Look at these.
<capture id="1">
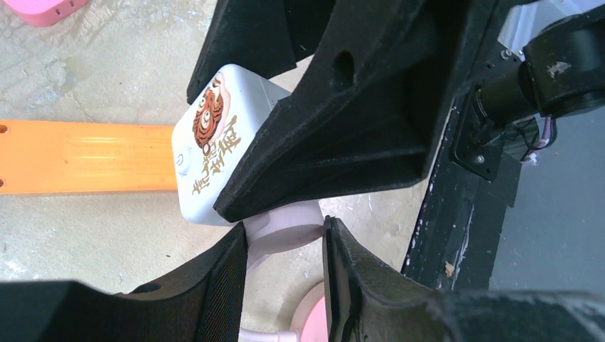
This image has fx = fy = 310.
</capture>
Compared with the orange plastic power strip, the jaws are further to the right in the image.
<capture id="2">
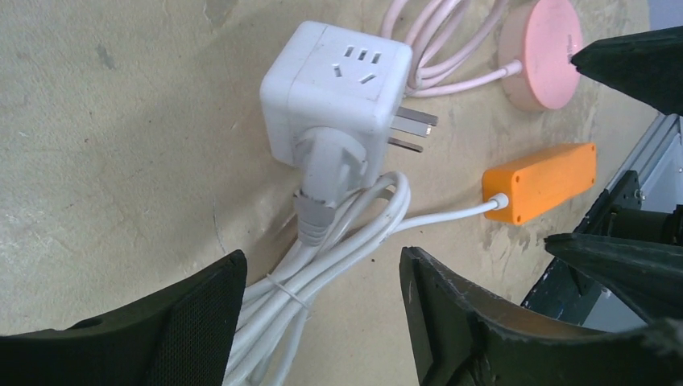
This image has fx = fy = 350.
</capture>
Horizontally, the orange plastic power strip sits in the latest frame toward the right.
